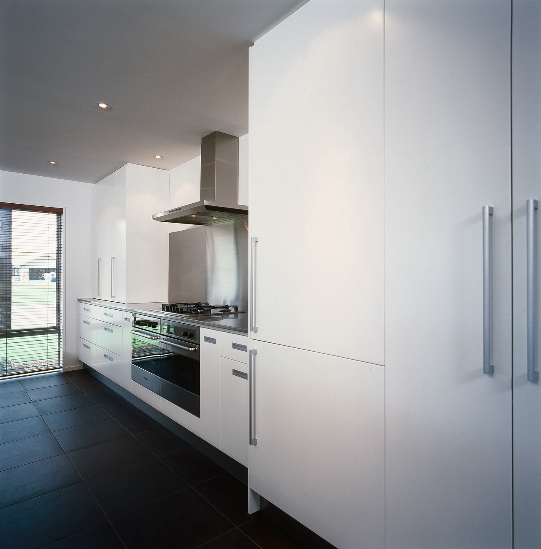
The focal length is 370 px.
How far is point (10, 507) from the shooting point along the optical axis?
2045 millimetres

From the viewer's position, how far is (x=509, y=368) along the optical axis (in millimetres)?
1066

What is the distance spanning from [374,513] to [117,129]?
3.38 metres

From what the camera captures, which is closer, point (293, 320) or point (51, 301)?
point (293, 320)

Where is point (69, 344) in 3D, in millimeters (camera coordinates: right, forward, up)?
(-2757, 5070, -957)

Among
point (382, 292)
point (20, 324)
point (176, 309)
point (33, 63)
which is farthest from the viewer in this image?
point (20, 324)

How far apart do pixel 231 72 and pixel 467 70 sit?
1615mm

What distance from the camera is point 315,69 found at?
65.4 inches

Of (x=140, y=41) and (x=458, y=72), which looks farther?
(x=140, y=41)

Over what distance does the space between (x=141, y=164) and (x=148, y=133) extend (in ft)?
3.33

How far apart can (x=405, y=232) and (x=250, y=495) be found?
1614 millimetres

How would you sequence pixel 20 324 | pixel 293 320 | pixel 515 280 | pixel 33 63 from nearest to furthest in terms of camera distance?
pixel 515 280, pixel 293 320, pixel 33 63, pixel 20 324

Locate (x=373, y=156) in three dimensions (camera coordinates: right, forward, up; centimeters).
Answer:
(40, 143, 46)

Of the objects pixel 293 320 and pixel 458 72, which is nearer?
pixel 458 72

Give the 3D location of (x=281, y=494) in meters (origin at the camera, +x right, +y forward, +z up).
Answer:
(0.05, 1.82, -1.08)

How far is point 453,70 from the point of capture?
1.18 meters

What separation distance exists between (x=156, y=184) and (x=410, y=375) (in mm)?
3918

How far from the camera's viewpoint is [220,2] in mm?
1743

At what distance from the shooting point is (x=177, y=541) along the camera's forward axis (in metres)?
1.77

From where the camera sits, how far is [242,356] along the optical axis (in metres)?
2.20

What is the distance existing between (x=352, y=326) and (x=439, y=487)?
61 centimetres

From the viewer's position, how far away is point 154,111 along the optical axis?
9.50 ft

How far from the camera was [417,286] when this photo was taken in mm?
1281
